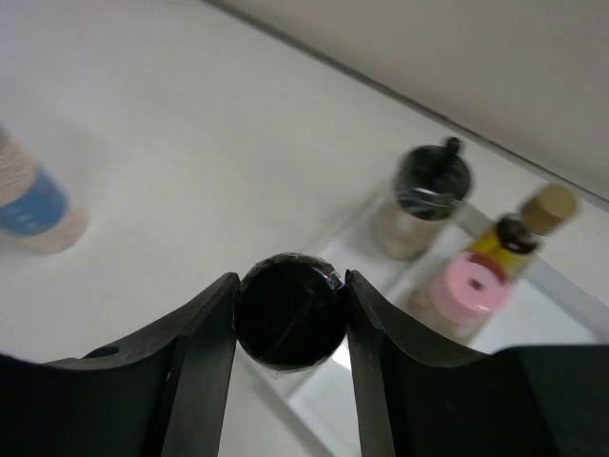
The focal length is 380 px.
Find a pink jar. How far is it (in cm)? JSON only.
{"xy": [455, 304], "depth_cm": 26.0}
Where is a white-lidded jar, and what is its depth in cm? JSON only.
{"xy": [39, 216], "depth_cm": 32.2}
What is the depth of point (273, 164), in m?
0.434
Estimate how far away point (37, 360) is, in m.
0.323
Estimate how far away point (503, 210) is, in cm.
42.1
